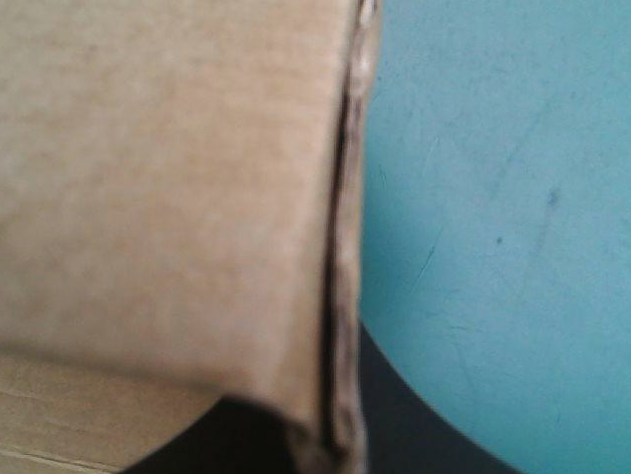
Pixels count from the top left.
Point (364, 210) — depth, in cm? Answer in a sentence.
The estimated depth of point (364, 210) from the camera is 28.3 cm.
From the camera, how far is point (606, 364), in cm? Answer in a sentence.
The z-distance from the camera to point (606, 364) is 27.2 cm.
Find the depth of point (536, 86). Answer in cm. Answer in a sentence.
The distance between the lens and point (536, 86) is 26.9 cm.
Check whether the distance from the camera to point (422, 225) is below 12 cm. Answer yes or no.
no
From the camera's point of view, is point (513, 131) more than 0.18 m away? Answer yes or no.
yes
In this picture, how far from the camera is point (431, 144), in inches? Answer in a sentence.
Point (431, 144) is at a depth of 10.9 in.
